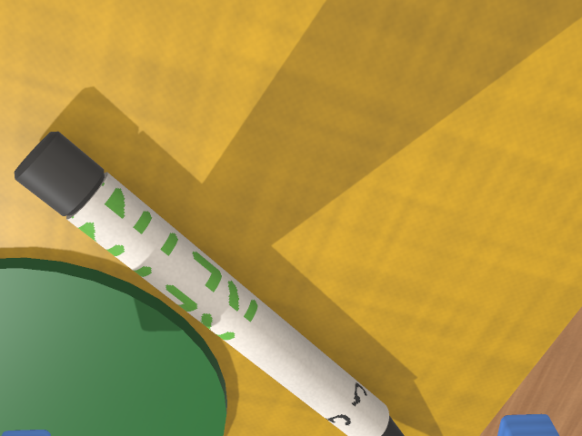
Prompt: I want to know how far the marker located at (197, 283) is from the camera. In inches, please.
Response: It's 4.9 in away.

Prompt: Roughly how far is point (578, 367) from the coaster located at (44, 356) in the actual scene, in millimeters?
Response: 136 mm or so.

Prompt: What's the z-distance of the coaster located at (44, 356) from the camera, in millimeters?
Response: It's about 143 mm away.

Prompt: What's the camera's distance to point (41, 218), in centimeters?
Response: Approximately 12.7 cm.

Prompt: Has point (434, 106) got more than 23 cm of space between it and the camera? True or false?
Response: False

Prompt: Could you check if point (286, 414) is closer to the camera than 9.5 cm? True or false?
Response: False

